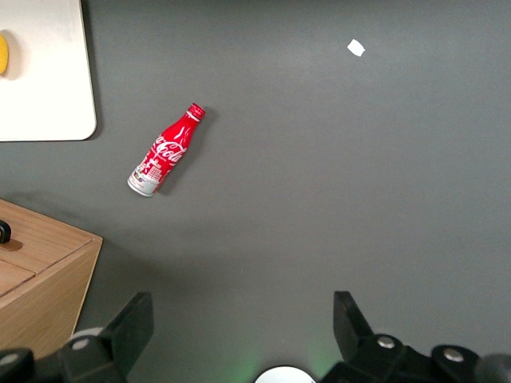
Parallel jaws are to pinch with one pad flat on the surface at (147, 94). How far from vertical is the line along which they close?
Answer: 0°
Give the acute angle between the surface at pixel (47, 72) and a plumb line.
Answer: 89°
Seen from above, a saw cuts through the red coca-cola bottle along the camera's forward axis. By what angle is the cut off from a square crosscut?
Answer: 51°
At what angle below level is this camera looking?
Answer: 79°
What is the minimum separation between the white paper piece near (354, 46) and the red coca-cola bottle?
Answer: 276mm
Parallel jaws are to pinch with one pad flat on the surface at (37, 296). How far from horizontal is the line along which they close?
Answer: 2°
